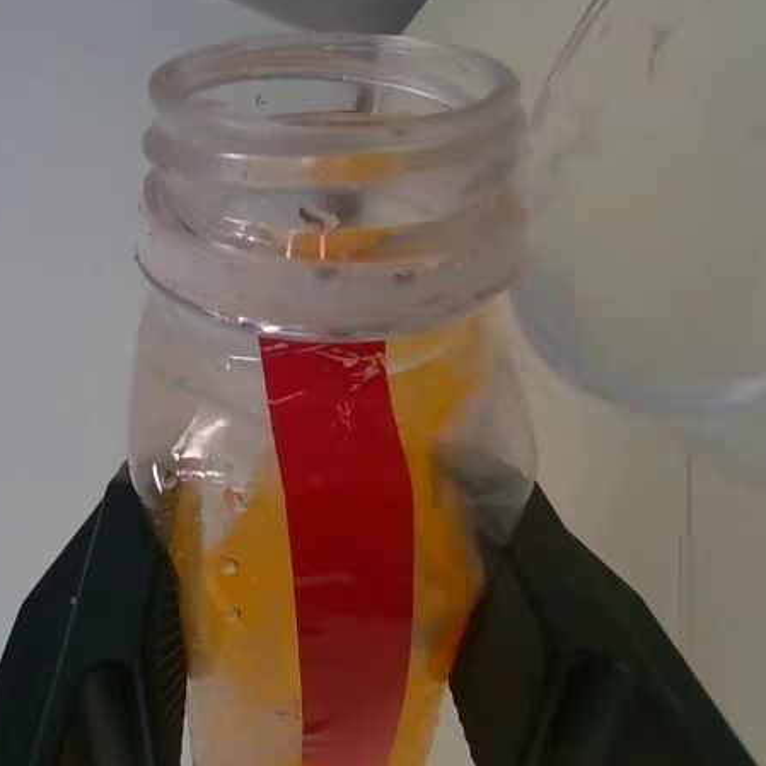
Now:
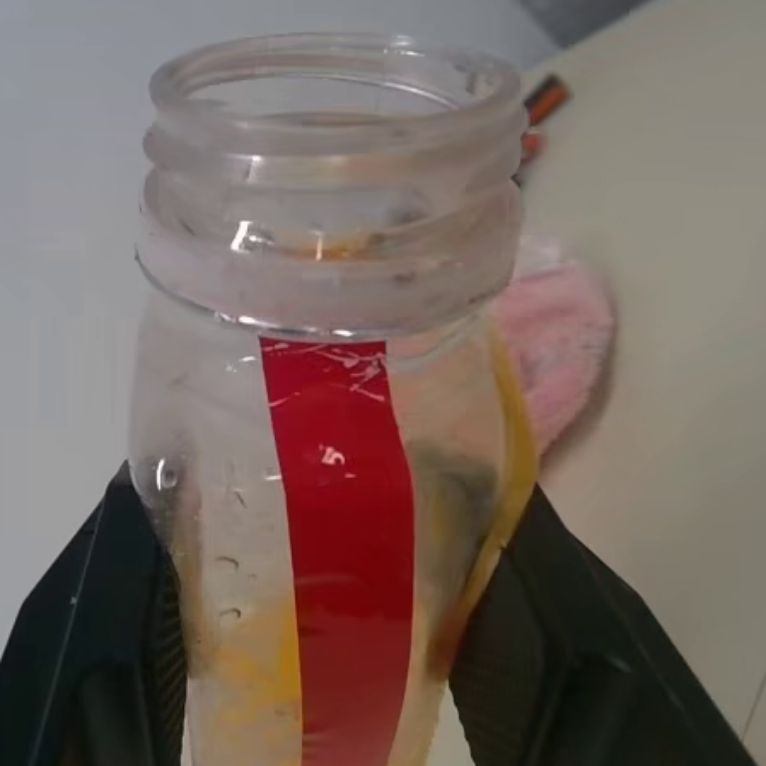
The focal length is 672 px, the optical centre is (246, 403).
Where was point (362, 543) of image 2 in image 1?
on the gripper
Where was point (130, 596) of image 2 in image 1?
on the gripper
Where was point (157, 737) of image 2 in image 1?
on the gripper
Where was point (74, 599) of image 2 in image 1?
on the gripper
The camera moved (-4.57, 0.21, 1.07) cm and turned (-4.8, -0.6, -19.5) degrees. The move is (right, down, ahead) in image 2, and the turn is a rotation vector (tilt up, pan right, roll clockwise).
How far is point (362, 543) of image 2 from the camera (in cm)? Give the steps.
In image 1: it moves with the camera, so can't triangulate
Depth by eye ≈ 6.3 cm
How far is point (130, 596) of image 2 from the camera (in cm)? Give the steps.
In image 1: it moves with the camera, so can't triangulate
Depth by eye ≈ 6.6 cm
